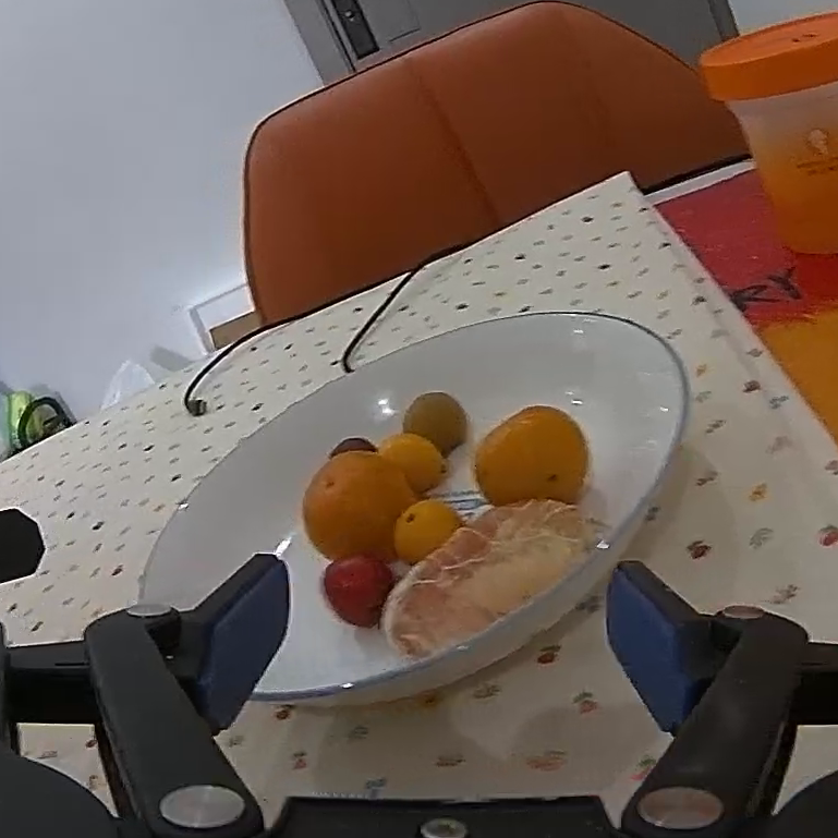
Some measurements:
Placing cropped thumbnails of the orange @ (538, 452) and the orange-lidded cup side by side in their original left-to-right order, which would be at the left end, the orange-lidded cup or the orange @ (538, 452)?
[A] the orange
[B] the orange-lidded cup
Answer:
[A]
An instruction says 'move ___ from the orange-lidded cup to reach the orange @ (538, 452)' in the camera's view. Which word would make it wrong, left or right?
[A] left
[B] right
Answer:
[B]
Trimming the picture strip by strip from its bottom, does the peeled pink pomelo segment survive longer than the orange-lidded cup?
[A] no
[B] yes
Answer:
[A]
